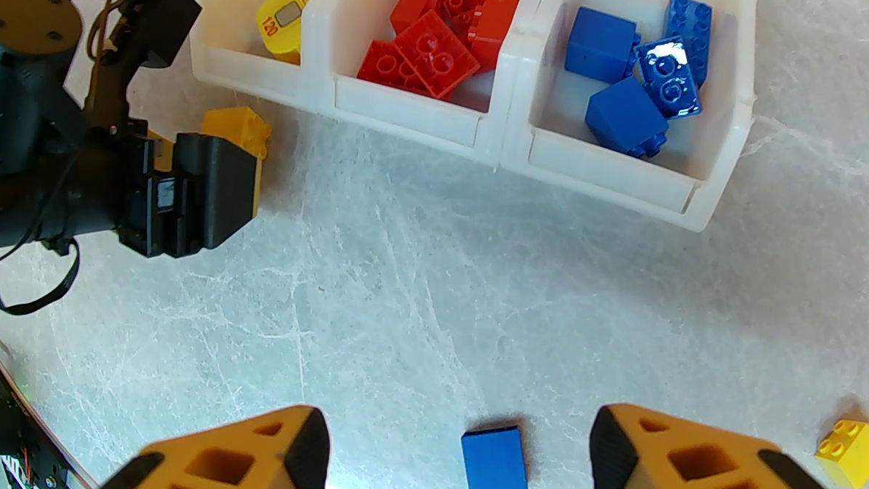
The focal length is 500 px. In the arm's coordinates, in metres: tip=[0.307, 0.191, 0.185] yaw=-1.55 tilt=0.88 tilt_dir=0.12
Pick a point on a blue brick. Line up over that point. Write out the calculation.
Blue brick: at (492, 463)
Going straight down, the gripper lands at: (490, 384)
Gap right in the picture ≈ 0.001 m
Gap up in the picture ≈ -0.045 m
Picture right, in the arm's axes = (cos(yaw), sin(yaw)) = (cos(-1.55), sin(-1.55)) = (0.021, -1.000)
Picture up, in the arm's axes = (-sin(yaw), cos(yaw)) = (1.000, 0.021)
Move = gap right × picture right + gap up × picture up = 0.001 × (0.021, -1.000) + (-0.045) × (1.000, 0.021) = (-0.045, -0.002) m
Target = tip + move = (0.307, 0.191) + (-0.045, -0.002) = (0.262, 0.189) m
Distance to move = √((-0.045)² + (-0.002)²) = 0.045 m
Lined up before moving (within 0.02 m)? 0.045 ≥ 0.02, so no
